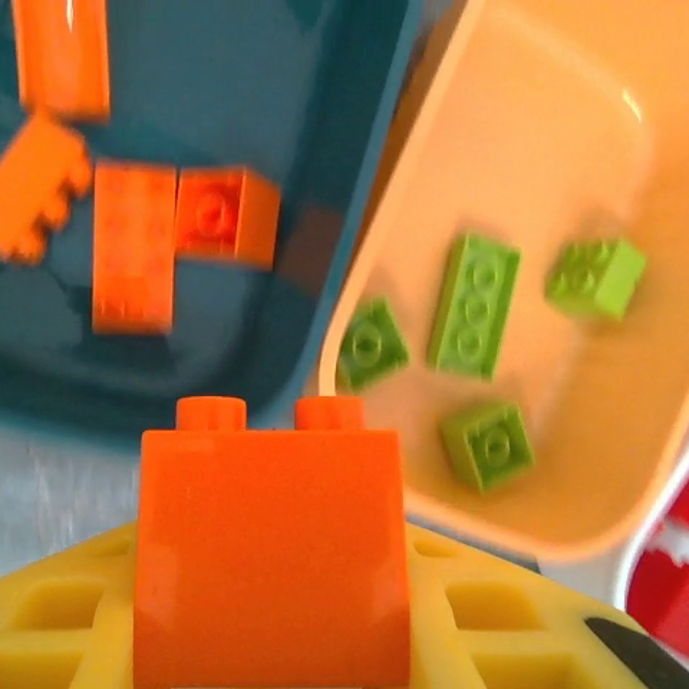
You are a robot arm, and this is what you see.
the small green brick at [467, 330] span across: 3.4 centimetres
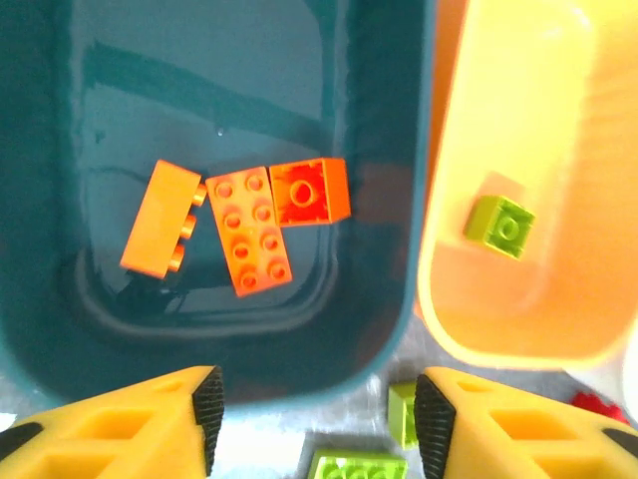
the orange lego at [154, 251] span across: 2.4 centimetres
